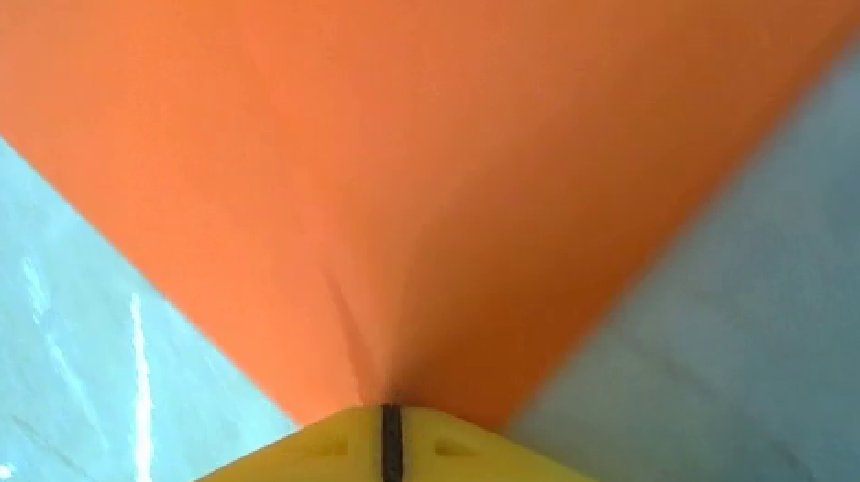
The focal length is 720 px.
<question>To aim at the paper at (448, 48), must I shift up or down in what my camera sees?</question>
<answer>Up</answer>
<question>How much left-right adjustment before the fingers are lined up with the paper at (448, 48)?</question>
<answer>0.5 centimeters right</answer>
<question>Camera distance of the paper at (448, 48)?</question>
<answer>About 7.1 centimeters</answer>
